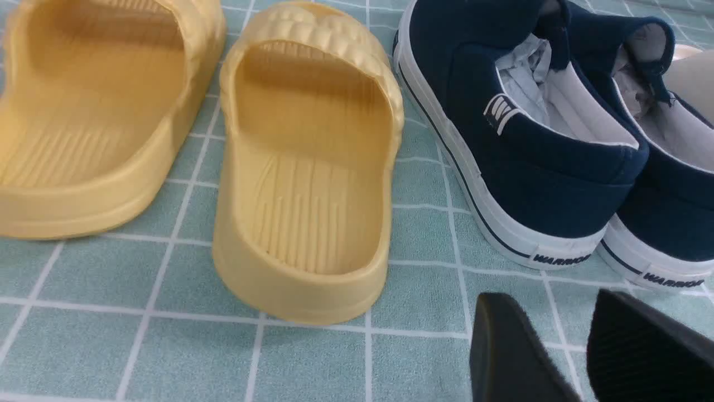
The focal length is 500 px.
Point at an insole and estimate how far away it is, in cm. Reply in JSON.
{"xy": [313, 109], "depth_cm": 30.8}
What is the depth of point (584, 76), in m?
0.28
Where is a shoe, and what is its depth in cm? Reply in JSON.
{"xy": [546, 157], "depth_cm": 23.2}
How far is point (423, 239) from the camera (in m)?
0.27
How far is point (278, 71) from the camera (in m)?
0.32
